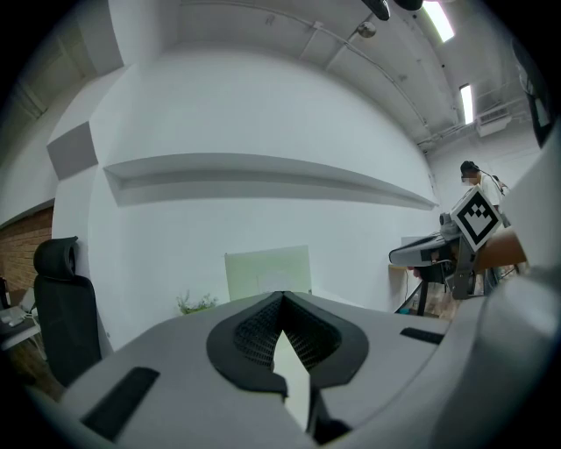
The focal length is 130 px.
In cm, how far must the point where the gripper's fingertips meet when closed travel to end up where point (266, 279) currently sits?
24.2

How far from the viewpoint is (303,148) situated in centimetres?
62.6

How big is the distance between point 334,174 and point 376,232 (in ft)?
2.20

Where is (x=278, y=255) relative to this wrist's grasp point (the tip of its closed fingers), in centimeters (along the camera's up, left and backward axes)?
(-3.1, 1.4, -24.0)

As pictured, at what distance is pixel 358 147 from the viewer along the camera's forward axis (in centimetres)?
80.1

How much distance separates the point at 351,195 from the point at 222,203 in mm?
914

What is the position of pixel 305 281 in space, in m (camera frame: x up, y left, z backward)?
(-0.170, -0.075, -0.375)

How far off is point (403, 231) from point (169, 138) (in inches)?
86.15

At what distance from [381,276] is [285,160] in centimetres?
126.0

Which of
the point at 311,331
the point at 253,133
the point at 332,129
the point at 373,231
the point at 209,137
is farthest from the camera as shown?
the point at 373,231

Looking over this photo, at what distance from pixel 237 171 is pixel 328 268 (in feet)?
2.58

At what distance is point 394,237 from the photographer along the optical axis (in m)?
1.14

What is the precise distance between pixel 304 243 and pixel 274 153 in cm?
50.5

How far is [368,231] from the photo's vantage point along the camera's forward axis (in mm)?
978

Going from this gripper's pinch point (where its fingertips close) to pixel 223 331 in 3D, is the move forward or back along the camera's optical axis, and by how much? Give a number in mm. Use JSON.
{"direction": "back", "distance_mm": 57}

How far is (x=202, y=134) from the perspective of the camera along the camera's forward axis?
0.46 meters

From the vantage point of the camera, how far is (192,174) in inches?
22.86

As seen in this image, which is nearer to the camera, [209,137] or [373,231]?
[209,137]

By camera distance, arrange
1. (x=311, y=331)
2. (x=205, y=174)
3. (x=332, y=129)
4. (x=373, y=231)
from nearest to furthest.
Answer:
1. (x=311, y=331)
2. (x=205, y=174)
3. (x=332, y=129)
4. (x=373, y=231)

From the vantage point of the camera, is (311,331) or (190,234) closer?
(311,331)

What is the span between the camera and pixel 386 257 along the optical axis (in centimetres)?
104.6

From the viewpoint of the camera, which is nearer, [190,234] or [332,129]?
[190,234]

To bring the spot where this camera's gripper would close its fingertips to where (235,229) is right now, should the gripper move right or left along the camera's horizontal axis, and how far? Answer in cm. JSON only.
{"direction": "left", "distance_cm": 22.9}

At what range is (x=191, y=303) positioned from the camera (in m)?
0.44

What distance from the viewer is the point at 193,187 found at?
1.897 feet

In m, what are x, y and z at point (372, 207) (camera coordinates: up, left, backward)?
(0.155, -0.834, -1.047)

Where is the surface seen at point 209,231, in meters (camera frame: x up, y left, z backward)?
(-0.035, 0.339, -0.583)
